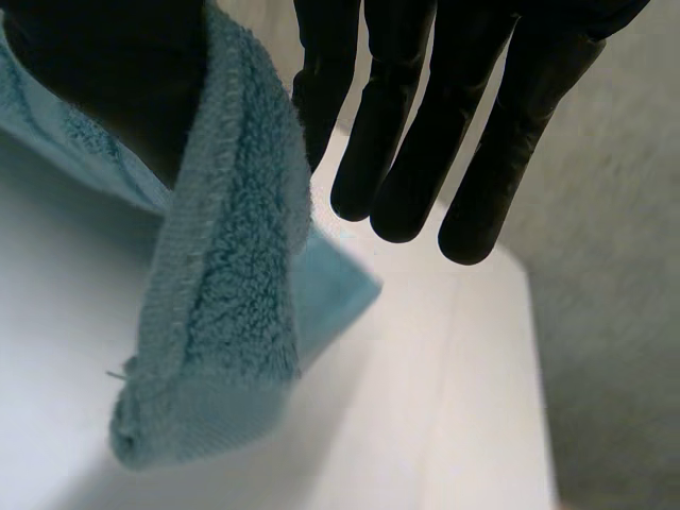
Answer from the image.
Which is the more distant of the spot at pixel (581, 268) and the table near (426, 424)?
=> The spot at pixel (581, 268)
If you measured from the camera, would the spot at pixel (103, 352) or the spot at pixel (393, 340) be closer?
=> The spot at pixel (103, 352)
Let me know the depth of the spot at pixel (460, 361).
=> 421mm
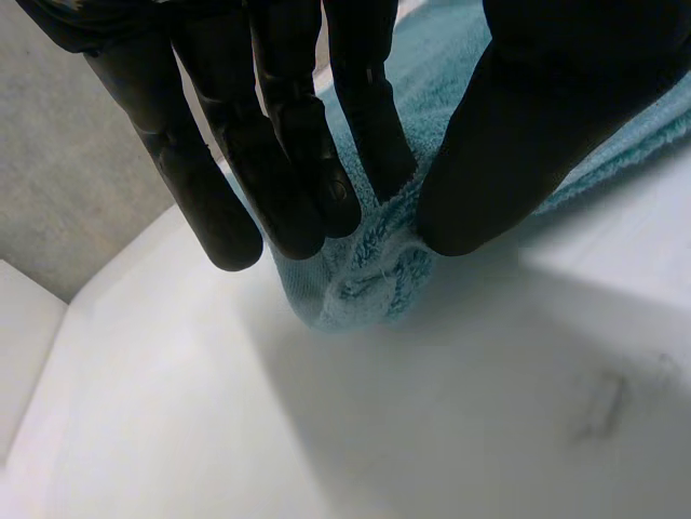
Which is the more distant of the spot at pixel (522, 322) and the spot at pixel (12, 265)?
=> The spot at pixel (12, 265)
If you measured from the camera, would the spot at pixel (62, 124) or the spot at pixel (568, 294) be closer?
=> The spot at pixel (568, 294)
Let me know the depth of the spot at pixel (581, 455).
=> 83mm
